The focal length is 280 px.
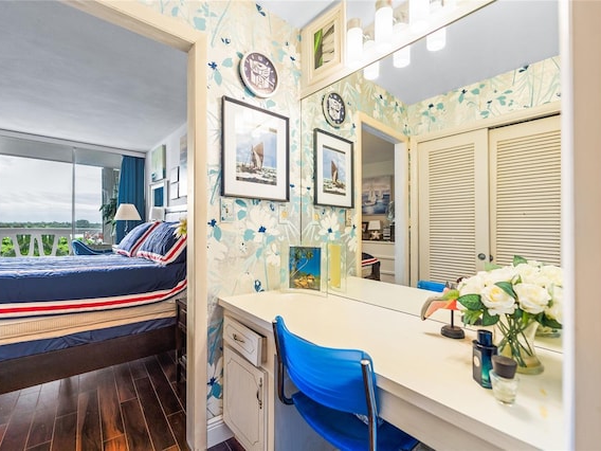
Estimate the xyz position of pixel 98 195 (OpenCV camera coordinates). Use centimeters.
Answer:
(-364, -55, 515)

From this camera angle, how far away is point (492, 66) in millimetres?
1045

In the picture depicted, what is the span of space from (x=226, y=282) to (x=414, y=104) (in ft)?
4.22

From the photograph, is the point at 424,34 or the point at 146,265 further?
the point at 146,265

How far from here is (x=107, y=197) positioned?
520 cm

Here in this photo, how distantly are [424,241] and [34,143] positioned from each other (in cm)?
588

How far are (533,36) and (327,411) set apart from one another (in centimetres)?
149

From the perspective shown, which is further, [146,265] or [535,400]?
[146,265]

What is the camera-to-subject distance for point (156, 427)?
5.35 ft

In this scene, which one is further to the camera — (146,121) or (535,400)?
(146,121)

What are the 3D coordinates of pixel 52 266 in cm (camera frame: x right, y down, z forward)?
(-202, 33, 233)

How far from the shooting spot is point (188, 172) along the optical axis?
145 centimetres

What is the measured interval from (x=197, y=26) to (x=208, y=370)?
69.3 inches

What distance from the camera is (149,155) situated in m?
5.16

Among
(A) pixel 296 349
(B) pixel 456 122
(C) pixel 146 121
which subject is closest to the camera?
(A) pixel 296 349

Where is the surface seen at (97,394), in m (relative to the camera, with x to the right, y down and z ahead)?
(-1.39, 1.16, 1.95)

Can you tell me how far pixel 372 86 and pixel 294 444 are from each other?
1.75 metres

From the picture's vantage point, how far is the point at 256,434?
3.94ft

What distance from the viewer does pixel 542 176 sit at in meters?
0.90

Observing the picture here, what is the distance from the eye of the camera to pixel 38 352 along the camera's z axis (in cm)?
169

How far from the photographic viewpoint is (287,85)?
1.76 meters

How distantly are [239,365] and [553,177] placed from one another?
4.72ft

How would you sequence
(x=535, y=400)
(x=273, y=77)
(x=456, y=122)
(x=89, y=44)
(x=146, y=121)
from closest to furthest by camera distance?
(x=535, y=400), (x=456, y=122), (x=273, y=77), (x=89, y=44), (x=146, y=121)
